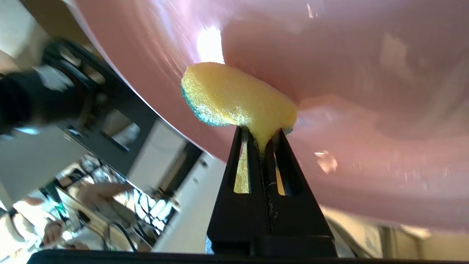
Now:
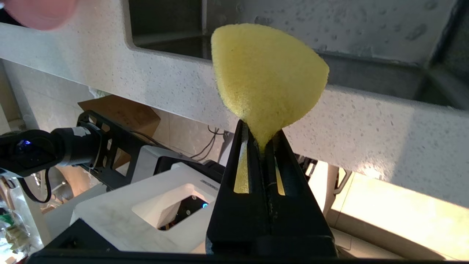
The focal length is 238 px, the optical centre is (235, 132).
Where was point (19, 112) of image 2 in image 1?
out of view
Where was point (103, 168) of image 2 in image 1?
[90, 131]
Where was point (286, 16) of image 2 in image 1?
out of view
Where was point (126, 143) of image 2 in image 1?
[133, 107]
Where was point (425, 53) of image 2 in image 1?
out of view
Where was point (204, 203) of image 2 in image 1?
hidden
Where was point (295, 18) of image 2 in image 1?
out of view
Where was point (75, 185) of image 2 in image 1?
hidden
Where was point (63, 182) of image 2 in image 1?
out of view
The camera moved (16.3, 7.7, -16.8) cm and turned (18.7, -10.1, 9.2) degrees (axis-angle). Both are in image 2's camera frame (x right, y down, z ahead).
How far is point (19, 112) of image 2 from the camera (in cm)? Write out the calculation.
Match in image 1: out of view, so can't triangulate
Depth by eye ~ 270.1 cm
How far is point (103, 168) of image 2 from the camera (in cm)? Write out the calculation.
Match in image 1: (90, 131)
Lens distortion: small
Corrected for the turn = (90, 131) rotated by (-18.7, 10.1, -9.2) degrees = (143, 228)
Shift in y = 228 - 168 = 60 px
Pixels from centre = 228 - 132 = 96 px
Depth = (focal length * move down - pixels from centre * move ahead) / shift = (238 * 7.7 - 96 * (-16.8)) / 60 = (1832.6 - (-1612.8)) / 60 = 3445.4 / 60 = 57.4 cm
